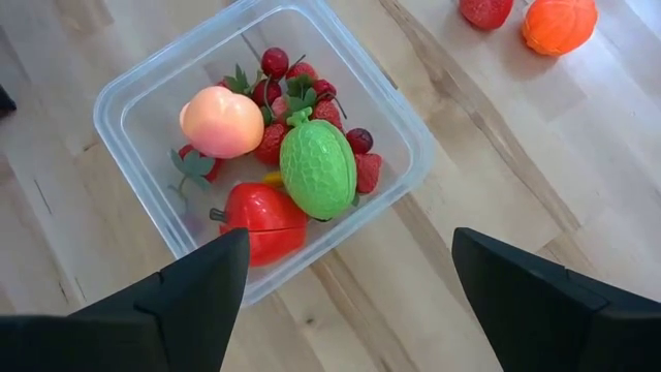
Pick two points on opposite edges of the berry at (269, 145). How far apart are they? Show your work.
Physical size ≈ 3.2 cm
Edges: (264, 163), (276, 123)
Size in the image = sqrt((276 - 264)^2 + (163 - 123)^2) = 42 px
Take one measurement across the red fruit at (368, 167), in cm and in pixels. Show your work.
Physical size ≈ 2.9 cm
Edges: (368, 154), (368, 192)
Size in the image = 192 - 154 = 38 px
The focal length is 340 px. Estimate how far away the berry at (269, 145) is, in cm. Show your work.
Distance from the camera = focal length * physical size / size in the image = 340 * 3.2 / 42 = 25.9 cm
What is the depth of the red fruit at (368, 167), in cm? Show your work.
Distance from the camera = focal length * physical size / size in the image = 340 * 2.9 / 38 = 25.9 cm
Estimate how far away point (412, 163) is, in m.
0.259
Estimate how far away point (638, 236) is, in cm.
26.8
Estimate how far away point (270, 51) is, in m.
0.263
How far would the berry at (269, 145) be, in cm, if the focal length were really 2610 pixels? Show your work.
Distance from the camera = focal length * physical size / size in the image = 2610 * 3.2 / 42 = 198.9 cm
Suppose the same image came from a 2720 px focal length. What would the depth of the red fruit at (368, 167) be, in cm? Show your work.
Distance from the camera = focal length * physical size / size in the image = 2720 * 2.9 / 38 = 207.6 cm
